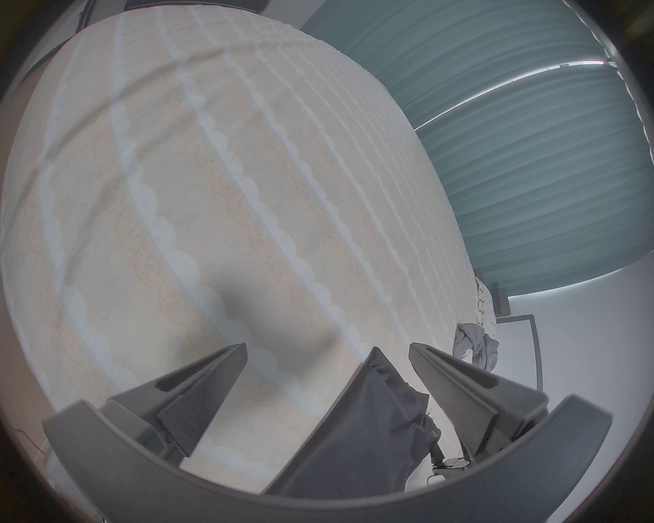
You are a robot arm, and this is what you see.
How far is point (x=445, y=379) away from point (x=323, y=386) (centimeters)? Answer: 12.1 cm
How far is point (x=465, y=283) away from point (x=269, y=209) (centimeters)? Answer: 94.8 cm
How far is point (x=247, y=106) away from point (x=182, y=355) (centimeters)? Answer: 23.9 cm
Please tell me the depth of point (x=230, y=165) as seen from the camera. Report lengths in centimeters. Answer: 12.9 cm
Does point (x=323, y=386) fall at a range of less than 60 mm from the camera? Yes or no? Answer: no
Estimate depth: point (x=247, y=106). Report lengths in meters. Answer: 0.144 m
